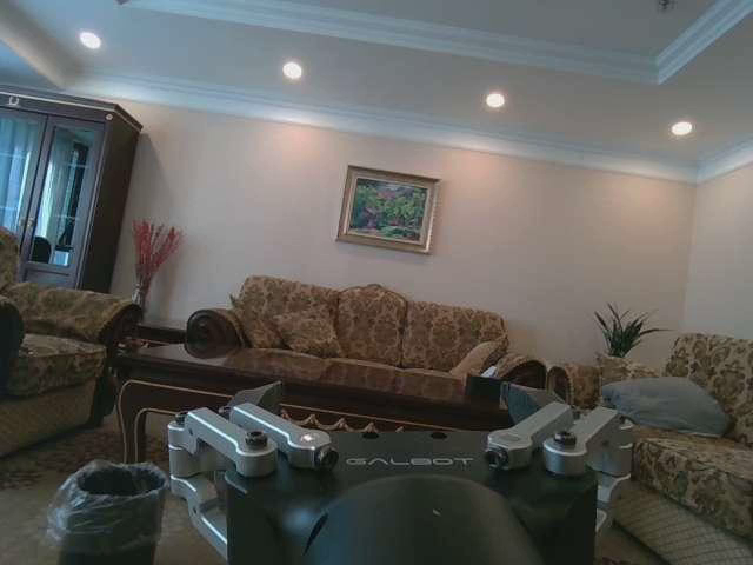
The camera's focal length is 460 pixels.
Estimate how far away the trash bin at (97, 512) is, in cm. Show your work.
Actual span ≈ 24.6 cm
Endpoints: (50, 512), (162, 512)
Span in pixels = 162 - 50 = 112 px
Depth = focal length × actual span / span in pixels = 460 × 24.6 / 112 = 101.0 cm
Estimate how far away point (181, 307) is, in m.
3.614
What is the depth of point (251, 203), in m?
3.693
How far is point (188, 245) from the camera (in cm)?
365.7
